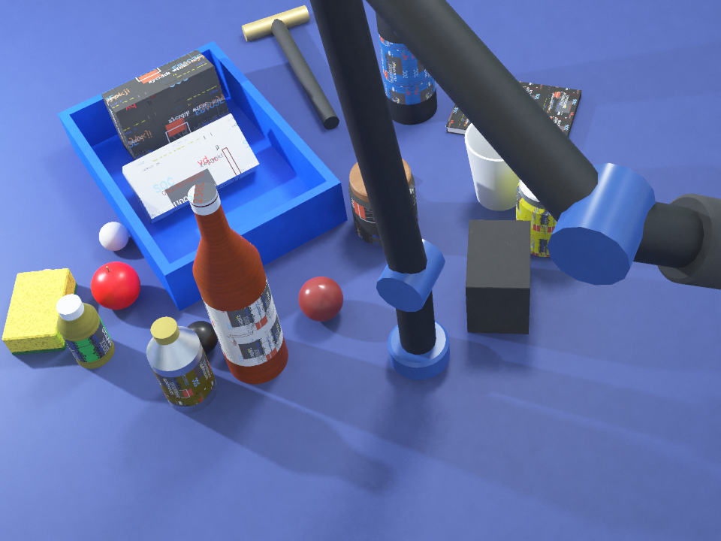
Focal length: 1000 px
Input: Estimate the distance from the camera to the ball at (321,299). [centimeters] Roughly is fine.
Output: 123 centimetres
Input: The spot at (411,313) is it farther from camera than the box at (189,166)? (Y/N)
Output: N
Input: How far away does the spot at (378,95) sit from the point where this was shot, in centimeters? Roughly is fine.
Output: 89 centimetres
Input: The sponge at (37,312) and the spot at (397,31): which of them is farther from the lens?
Output: the sponge at (37,312)
Input: Does the camera see the spot at (637,82) at a greater distance than the spot at (491,279)? (Y/N)
Output: Y
Input: How far is the spot at (340,197) from where the picture was taken, in centimeters? Roughly is fine.
Output: 133 centimetres
Input: Depth of the spot at (665,207) from the viewer, in centimeters? Roughly is fine.
Output: 68 centimetres
Input: What's the distance between the sponge at (37,312) and the box at (189,166), in centimeters? Roughly is fine.
Output: 29 centimetres
